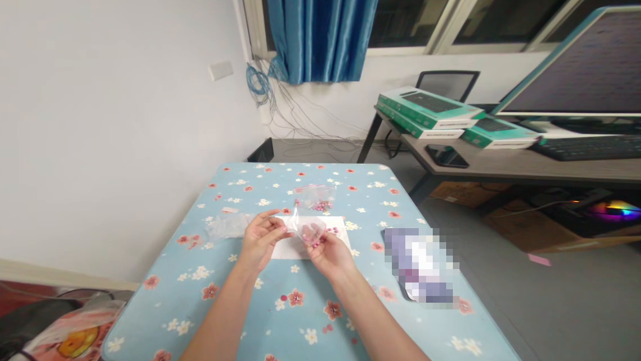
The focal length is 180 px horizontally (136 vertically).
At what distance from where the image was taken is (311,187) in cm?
53.1

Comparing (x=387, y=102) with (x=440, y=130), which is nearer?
(x=440, y=130)

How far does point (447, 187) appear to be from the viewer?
1.418 metres

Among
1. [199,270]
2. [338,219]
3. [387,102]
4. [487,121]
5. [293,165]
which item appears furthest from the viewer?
[387,102]

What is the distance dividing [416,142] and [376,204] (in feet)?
1.288

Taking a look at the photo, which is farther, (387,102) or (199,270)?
(387,102)

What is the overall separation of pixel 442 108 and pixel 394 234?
0.680 meters

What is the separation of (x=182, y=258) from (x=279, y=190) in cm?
30.6

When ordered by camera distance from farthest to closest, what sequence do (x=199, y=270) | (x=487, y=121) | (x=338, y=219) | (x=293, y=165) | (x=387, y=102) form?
1. (x=387, y=102)
2. (x=487, y=121)
3. (x=293, y=165)
4. (x=338, y=219)
5. (x=199, y=270)

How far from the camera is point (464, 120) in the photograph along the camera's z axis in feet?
2.377

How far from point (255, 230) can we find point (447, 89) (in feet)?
7.198

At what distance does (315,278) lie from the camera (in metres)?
0.337

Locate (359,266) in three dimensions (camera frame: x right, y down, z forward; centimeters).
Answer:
(7.1, 22.5, 37.1)

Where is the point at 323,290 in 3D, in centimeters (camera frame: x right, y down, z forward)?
(0.1, 26.0, 32.4)

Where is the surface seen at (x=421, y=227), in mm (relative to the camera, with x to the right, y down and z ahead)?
(229, 148, 471)

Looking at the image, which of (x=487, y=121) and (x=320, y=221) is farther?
(x=487, y=121)

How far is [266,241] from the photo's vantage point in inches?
10.69

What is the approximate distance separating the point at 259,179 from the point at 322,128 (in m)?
1.811

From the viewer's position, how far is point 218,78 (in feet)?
3.042

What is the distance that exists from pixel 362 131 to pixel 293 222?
222.6cm

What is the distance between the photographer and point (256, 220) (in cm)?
30.8

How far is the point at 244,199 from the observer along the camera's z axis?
47.8 centimetres

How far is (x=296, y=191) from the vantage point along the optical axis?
0.523 metres
